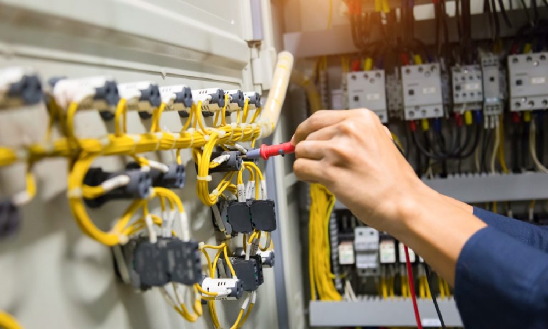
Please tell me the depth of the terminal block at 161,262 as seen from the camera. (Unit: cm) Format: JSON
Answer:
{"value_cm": 71.7}
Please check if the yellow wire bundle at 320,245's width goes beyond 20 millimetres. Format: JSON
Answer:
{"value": true}
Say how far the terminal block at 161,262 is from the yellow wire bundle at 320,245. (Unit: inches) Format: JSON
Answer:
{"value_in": 33.5}
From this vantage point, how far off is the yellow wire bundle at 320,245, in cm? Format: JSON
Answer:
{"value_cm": 153.8}
